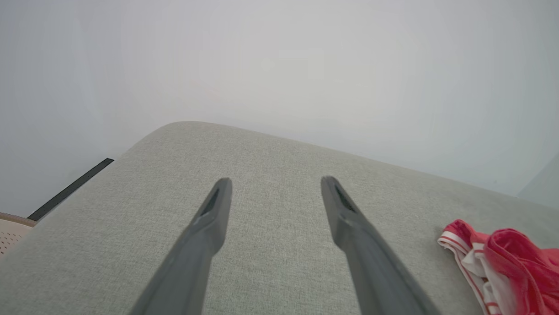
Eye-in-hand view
Report the depth value at point 283,13.
47.7 cm.
Need the closer of point 188,211 and point 210,171 to the camera.
Point 188,211.
What's the distance to point 75,82 from the camera position?
58.9 cm.
depth of point 393,208
31.8 cm.
Need depth of point 191,61 from the camera.
55.2 cm.
Estimate the distance from the camera to point 417,230.
29.2 cm.
How far are point 191,61 and point 283,13 from each other?
25.5 cm.
